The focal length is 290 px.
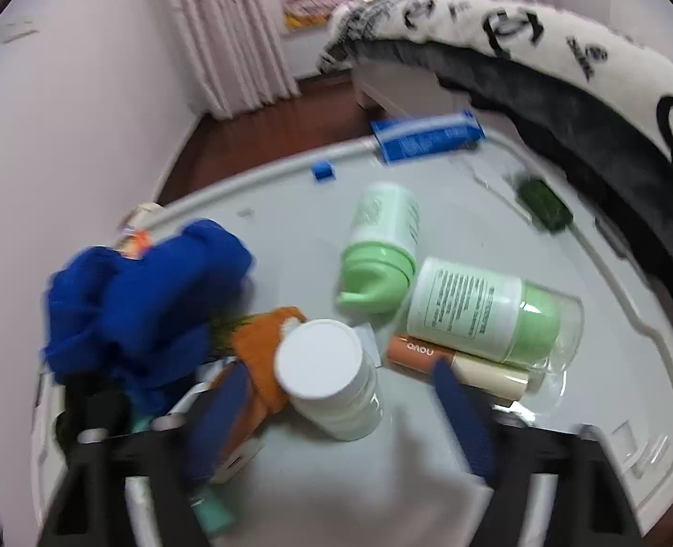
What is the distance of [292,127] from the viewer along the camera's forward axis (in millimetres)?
1360

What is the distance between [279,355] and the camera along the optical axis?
4.66 inches

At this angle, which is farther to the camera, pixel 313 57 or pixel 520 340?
pixel 313 57

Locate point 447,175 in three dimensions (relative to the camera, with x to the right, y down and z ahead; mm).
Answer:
(110, -99, 265)

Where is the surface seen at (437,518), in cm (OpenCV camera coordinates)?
(5.4, 13.0, 10.7)

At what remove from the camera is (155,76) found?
3.392ft

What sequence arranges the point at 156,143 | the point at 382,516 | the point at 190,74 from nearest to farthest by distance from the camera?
the point at 382,516, the point at 156,143, the point at 190,74

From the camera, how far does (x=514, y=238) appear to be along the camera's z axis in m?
0.206

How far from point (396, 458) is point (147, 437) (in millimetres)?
127

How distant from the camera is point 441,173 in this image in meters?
0.269

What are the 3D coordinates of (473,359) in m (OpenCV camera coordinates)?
(0.076, 0.047, 0.144)

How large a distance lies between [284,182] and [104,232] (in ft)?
2.345

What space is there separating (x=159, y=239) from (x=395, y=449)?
32.9cm

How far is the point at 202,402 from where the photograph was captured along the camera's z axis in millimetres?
82

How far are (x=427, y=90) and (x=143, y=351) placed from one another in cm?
78.7

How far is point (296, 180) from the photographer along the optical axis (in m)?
0.306

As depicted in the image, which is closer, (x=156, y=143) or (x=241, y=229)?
(x=241, y=229)

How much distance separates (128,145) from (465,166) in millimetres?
1145

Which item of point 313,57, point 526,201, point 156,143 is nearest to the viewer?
point 526,201

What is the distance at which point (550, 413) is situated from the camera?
0.124 m

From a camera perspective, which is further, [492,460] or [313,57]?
[313,57]

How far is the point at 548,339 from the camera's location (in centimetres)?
12.1

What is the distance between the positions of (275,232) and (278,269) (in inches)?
1.78
